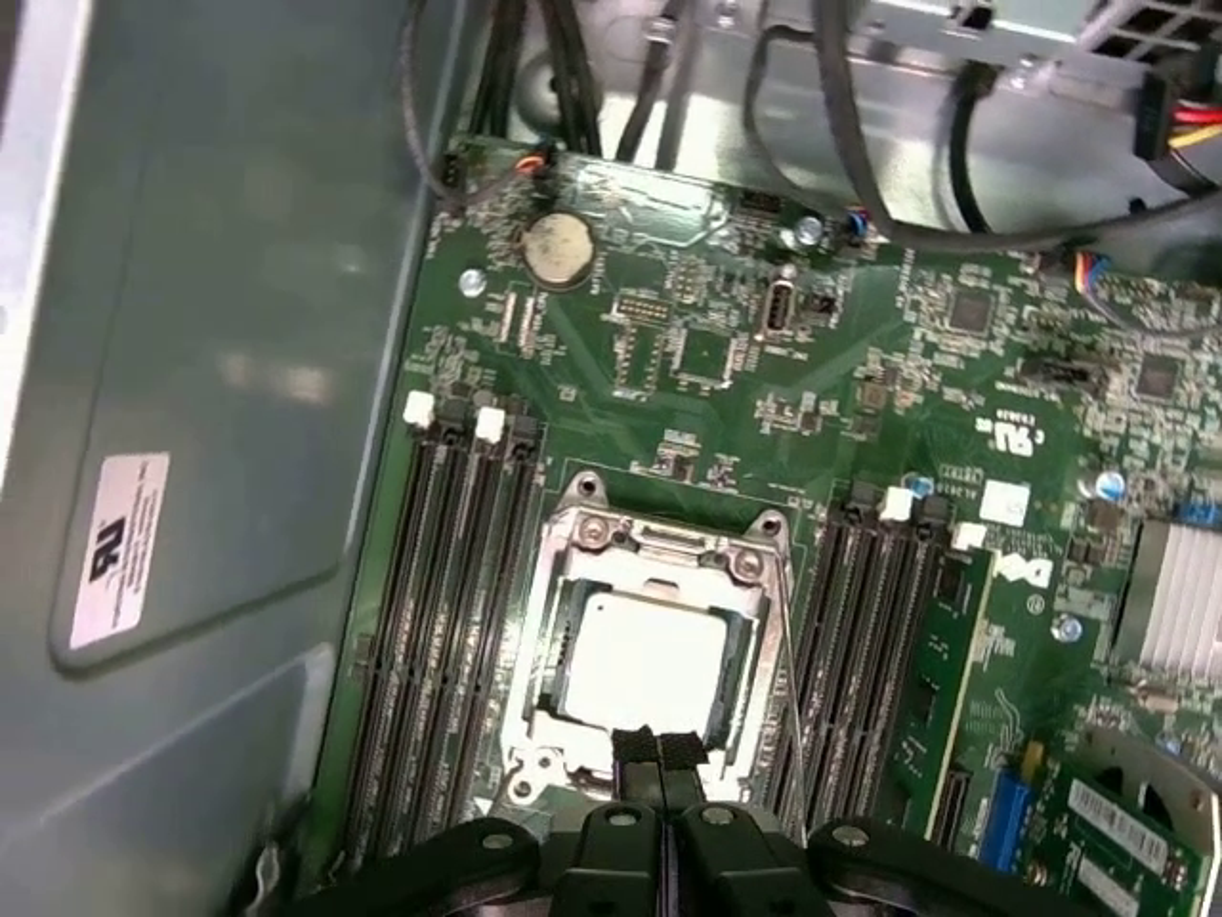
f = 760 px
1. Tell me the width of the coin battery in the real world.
0.8 inches
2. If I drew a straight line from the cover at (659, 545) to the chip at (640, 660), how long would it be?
1.3 inches
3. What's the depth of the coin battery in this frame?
8.6 inches
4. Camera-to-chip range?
8.6 inches
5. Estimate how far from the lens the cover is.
8.7 inches
